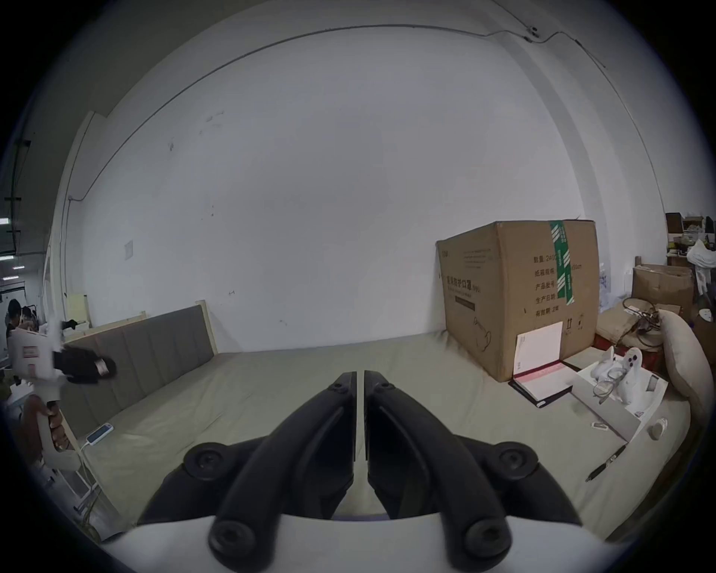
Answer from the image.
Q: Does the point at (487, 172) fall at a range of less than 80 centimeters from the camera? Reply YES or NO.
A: NO
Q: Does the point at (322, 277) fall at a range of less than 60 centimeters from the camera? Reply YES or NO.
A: NO
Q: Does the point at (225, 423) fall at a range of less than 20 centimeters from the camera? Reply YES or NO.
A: NO
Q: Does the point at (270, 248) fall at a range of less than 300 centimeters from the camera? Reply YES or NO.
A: YES
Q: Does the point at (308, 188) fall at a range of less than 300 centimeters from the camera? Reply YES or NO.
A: YES
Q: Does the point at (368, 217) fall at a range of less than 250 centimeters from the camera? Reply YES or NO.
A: YES
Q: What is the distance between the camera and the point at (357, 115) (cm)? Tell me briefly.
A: Close to 103.5 centimeters.
